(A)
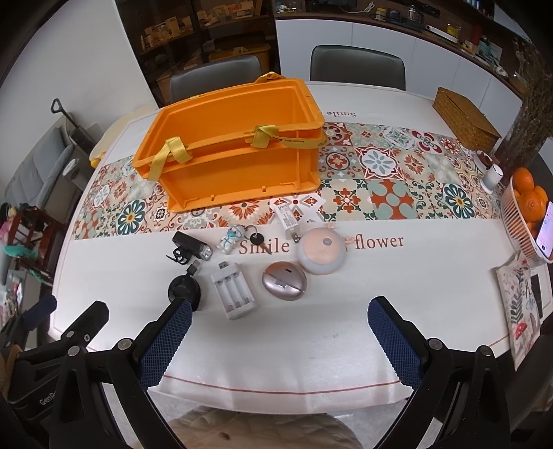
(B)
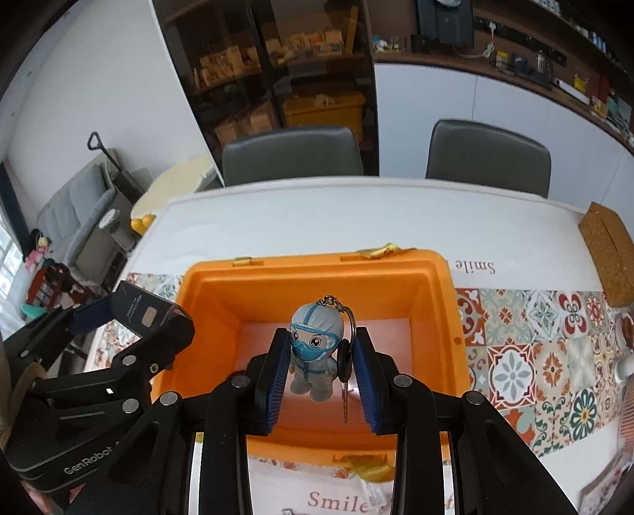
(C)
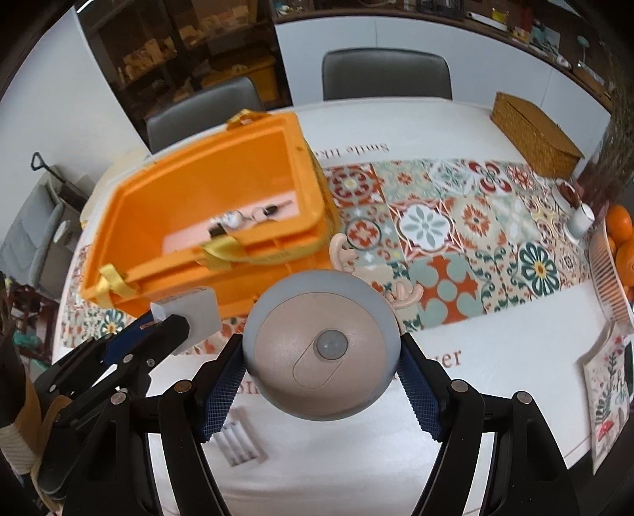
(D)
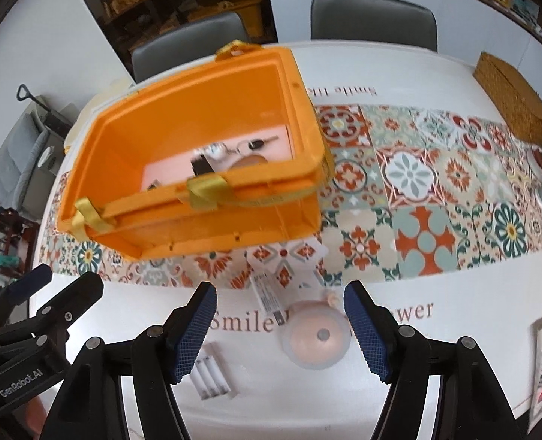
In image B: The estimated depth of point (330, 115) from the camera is 92.5 centimeters.
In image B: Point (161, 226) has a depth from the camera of 60.1 centimeters.
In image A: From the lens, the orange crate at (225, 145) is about 26.4 centimeters away.
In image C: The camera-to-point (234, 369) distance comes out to 9.5 centimeters.
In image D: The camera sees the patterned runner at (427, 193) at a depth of 26.6 centimeters.
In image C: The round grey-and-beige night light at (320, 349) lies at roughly 9.2 centimeters from the camera.
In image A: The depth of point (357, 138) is 43.9 centimeters.
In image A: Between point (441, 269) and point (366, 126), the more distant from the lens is point (366, 126).
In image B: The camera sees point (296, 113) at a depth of 91.3 centimeters.
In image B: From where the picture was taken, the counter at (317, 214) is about 50.2 centimeters away.
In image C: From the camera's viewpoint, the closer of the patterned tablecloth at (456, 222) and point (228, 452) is point (228, 452).
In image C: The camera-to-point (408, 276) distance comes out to 29.7 centimeters.
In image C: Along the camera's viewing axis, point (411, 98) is 51.1 centimeters out.
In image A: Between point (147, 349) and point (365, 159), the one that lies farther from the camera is point (365, 159).
